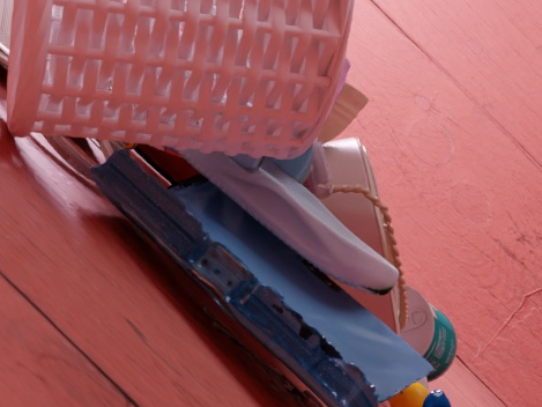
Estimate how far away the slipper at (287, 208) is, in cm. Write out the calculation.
Edges: (220, 152), (389, 292)
True size across the view: about 16.7 cm
Size in the image = sqrt((389 - 220)^2 + (292 - 152)^2) = 219 px
Focal length: about 1060 px
Distance = focal length * true size / size in the image = 1060 * 16.7 / 219 = 80.8 cm
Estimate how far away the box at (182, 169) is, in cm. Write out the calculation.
Edges: (159, 178), (367, 99)
True size across the view: about 19.3 cm
Size in the image = sqrt((367 - 159)^2 + (178 - 99)^2) = 222 px
Distance = focal length * true size / size in the image = 1060 * 19.3 / 222 = 92.2 cm
